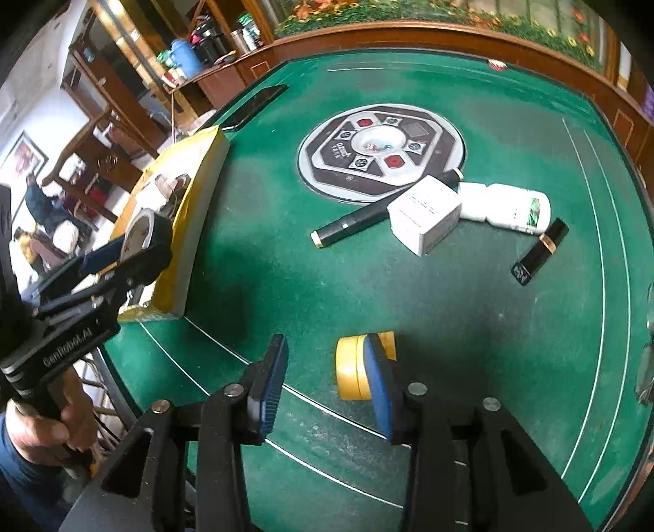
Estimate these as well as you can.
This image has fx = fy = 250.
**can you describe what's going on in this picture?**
a gripper is reaching over a green table with a round panel in the middle and a few small items on it, like a white box, a white bottle, a black marker and a yellow roll of tape. a yellow box with more things inside sits on the left, and there are wooden chairs and people in the background.

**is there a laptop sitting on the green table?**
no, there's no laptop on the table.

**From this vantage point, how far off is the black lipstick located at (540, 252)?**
~13.4 cm

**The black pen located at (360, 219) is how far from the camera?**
~19.4 cm

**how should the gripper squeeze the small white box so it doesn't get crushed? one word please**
gently

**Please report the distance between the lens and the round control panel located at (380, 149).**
~23.9 cm

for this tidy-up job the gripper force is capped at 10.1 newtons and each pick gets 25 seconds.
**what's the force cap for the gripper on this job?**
10.1 newtons

